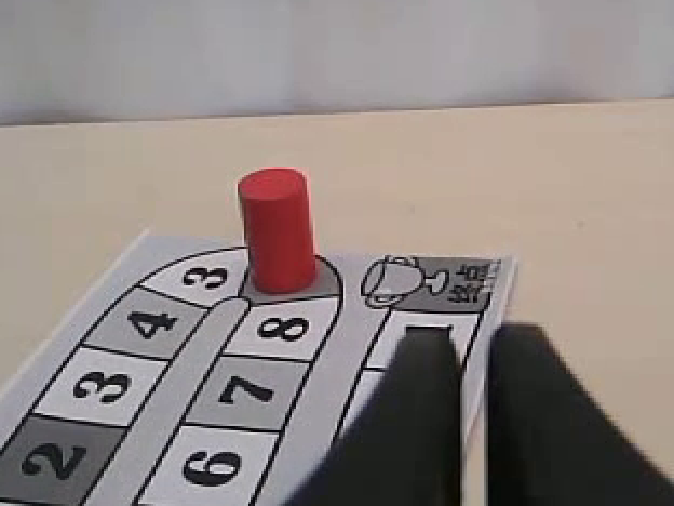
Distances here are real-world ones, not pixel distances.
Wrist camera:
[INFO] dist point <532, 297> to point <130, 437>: 19.6 cm
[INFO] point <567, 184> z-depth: 60.9 cm
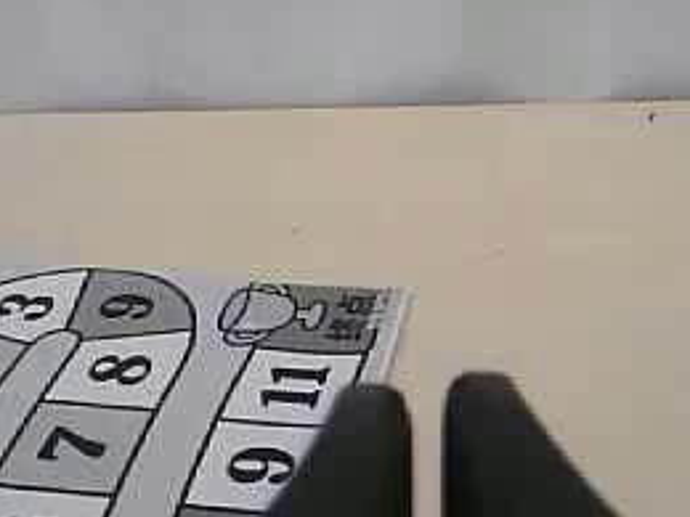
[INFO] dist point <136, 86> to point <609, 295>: 30.6 cm
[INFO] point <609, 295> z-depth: 54.7 cm
